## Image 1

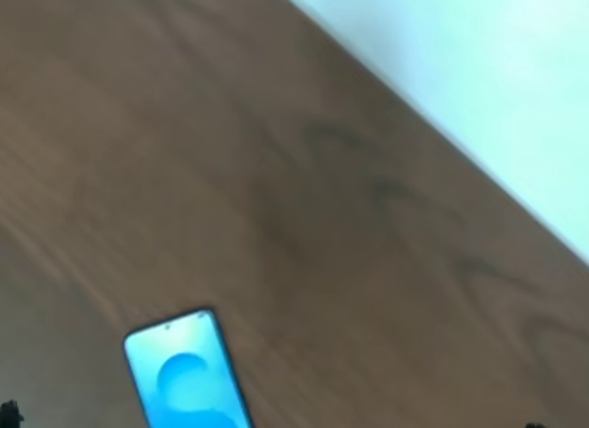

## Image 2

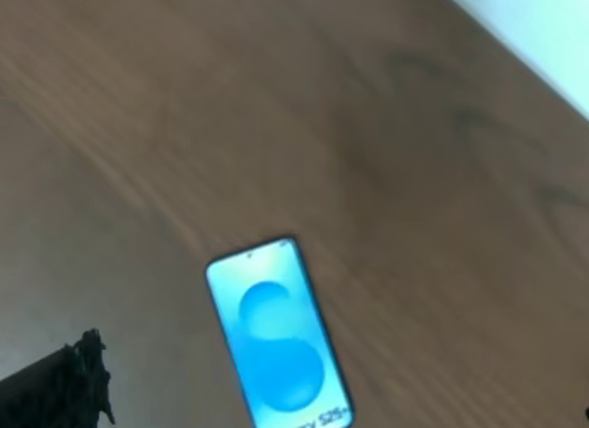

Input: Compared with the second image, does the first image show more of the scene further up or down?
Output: Up
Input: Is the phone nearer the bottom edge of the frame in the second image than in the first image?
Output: No
